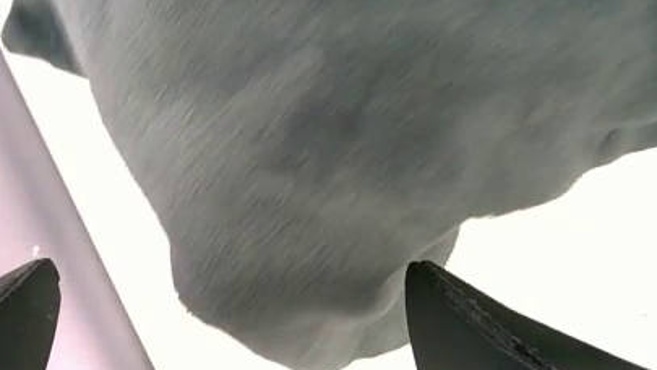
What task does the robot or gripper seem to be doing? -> Handling a piece of cloth
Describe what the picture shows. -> A crumpled piece of grey fabric lies over a bright white surface, with two dark gripper fingers at the lower edge and a pale pink area on the left.
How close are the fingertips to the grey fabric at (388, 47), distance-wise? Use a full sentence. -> Measured at the fingertips, my distance to the grey fabric at (388, 47) is 6.4 centimetres.
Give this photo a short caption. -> Grey fabric near dark gripper fingers
